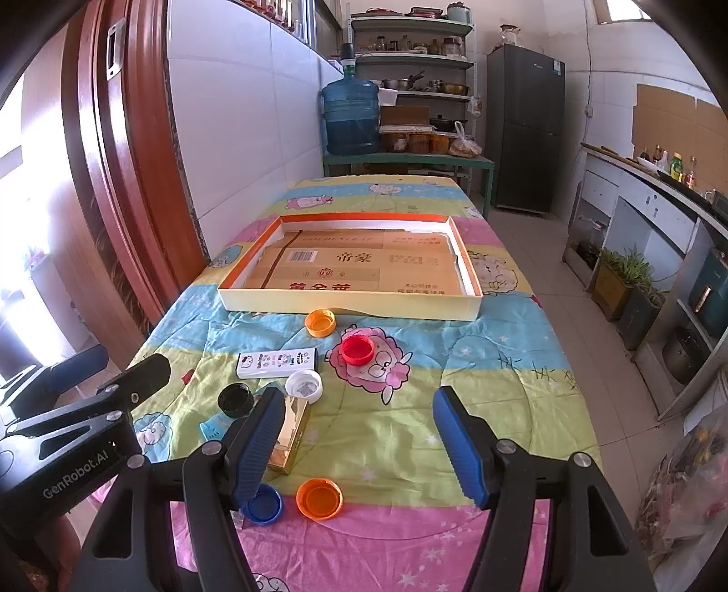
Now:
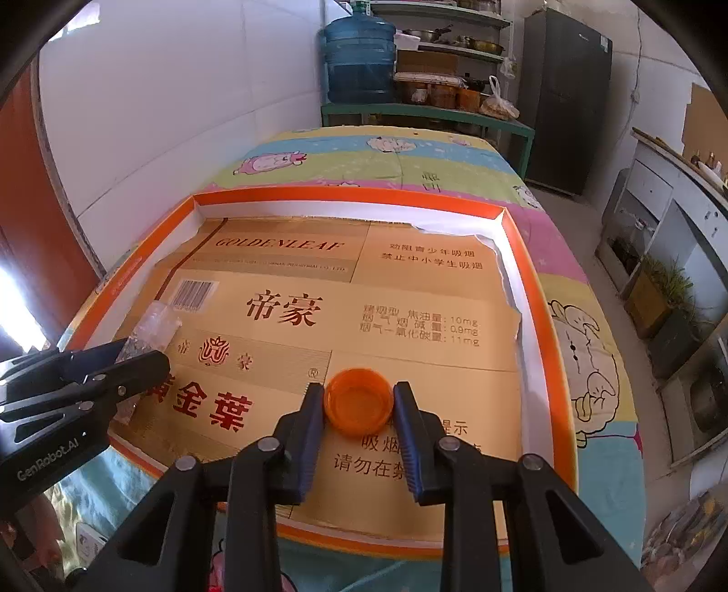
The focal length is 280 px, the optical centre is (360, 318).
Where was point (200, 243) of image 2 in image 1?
[291, 240]
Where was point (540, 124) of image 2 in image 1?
[506, 154]
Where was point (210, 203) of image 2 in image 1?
[291, 221]
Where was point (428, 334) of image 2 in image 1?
[417, 262]
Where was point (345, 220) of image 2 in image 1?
[371, 229]
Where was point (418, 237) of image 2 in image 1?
[408, 234]
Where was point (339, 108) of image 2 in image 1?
[337, 159]
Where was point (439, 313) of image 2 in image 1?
[421, 256]
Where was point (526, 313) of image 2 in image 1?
[459, 255]
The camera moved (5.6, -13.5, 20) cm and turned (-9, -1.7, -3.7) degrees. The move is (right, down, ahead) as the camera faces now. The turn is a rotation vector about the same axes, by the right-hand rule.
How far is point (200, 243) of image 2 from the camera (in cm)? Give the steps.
Same point in image 1: (291, 240)
Lens distortion: too large to triangulate
Depth ≈ 22.1 cm
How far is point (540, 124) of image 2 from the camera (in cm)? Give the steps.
Same point in image 1: (506, 154)
Lens distortion: too large to triangulate
Depth ≈ 124.4 cm
